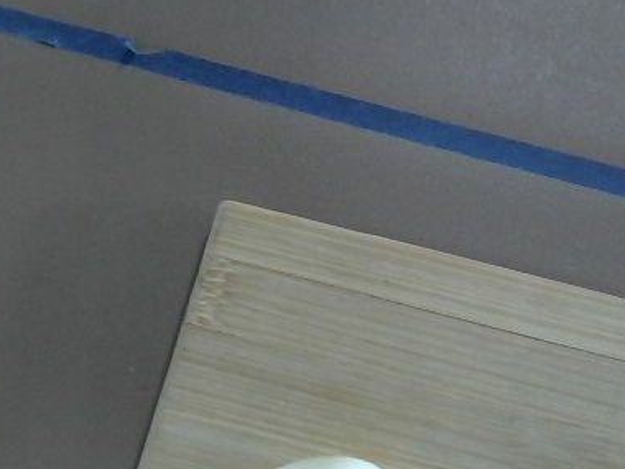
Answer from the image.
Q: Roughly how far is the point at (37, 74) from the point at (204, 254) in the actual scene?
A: Approx. 9.2 cm.
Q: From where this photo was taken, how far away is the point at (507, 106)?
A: Approx. 27.0 cm.
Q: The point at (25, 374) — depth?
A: Approx. 24.8 cm.
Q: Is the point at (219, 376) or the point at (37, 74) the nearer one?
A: The point at (219, 376).
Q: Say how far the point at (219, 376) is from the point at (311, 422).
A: Approx. 3.2 cm.
